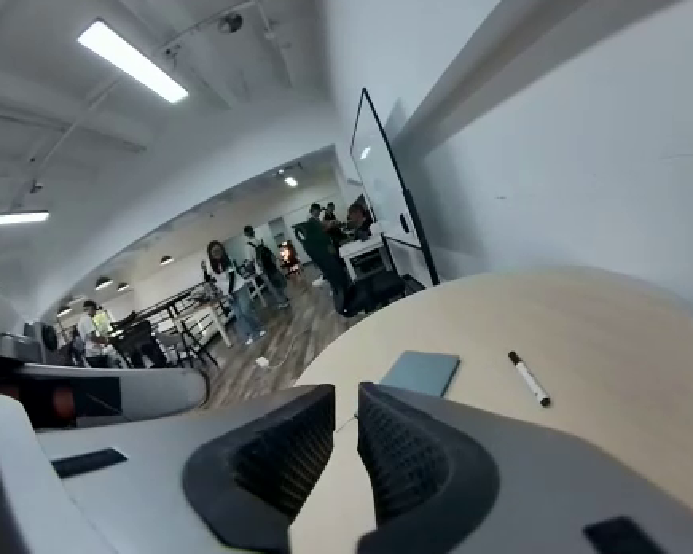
What depth would a depth sensor at the camera report for the notebook located at column 421, row 371? [m]
~0.53 m.
how far is the spot at column 515, row 231 from the notebook located at column 421, row 371 in real life
[m]
~0.79 m.
How far back from the lens is the spot at column 262, row 230? [m]
~5.08 m.
